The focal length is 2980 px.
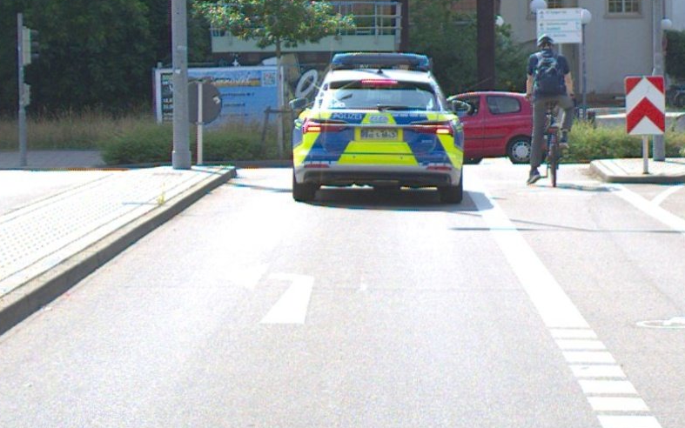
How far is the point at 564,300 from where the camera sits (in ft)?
64.0

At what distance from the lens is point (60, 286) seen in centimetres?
1848

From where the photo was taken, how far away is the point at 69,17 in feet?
256

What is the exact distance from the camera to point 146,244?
23.4 meters

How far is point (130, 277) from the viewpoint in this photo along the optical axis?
20.7m

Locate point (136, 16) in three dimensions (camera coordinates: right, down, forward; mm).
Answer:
(-5509, -5252, 79567)

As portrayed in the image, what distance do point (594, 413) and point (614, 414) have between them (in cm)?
10

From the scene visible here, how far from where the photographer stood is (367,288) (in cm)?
2031

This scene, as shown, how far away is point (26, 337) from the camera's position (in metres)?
16.3

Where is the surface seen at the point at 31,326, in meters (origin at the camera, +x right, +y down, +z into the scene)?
(-1.72, 0.62, 16.60)

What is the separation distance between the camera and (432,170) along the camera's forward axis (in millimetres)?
31724

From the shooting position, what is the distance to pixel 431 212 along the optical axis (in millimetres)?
29775

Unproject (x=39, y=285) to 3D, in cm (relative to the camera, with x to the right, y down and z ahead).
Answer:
(-185, 44, 1832)
